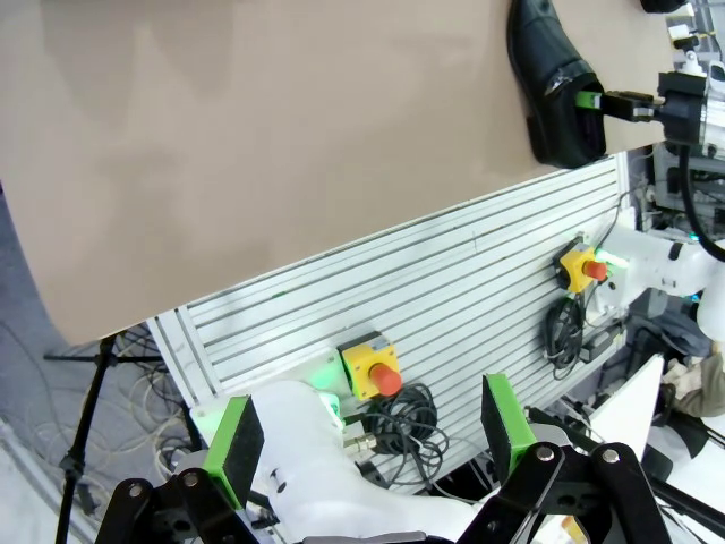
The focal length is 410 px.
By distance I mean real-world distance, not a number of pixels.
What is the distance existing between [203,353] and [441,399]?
453 mm

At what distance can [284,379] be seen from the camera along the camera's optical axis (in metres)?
0.598

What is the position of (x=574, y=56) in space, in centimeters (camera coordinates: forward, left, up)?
(42.1, -26.9, 28.4)

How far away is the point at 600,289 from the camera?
848mm

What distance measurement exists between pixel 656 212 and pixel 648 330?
801 millimetres

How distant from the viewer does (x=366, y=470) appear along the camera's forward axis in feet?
2.281

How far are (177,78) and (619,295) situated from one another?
94.3 centimetres

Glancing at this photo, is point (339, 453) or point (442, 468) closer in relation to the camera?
point (339, 453)

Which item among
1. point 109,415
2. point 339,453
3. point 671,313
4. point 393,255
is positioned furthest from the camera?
point 671,313

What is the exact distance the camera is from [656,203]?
2.165 meters

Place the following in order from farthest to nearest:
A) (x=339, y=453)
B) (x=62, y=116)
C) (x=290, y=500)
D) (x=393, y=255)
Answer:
(x=393, y=255) > (x=339, y=453) > (x=290, y=500) > (x=62, y=116)

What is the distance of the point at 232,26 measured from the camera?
32.7cm

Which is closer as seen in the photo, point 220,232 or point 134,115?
point 134,115

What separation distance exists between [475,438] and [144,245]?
2.506ft

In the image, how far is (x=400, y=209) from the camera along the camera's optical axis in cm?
45.9

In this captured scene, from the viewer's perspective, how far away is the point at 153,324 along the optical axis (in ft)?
1.643

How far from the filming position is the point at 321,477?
1.360 ft

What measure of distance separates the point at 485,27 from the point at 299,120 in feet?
0.914

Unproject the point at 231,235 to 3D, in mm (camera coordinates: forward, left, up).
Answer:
(386, 129, 43)

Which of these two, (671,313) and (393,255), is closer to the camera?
(393,255)

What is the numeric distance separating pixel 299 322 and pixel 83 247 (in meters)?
0.331

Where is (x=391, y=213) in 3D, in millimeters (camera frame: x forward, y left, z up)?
(455, -31, 73)

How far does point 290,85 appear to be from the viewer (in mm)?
369
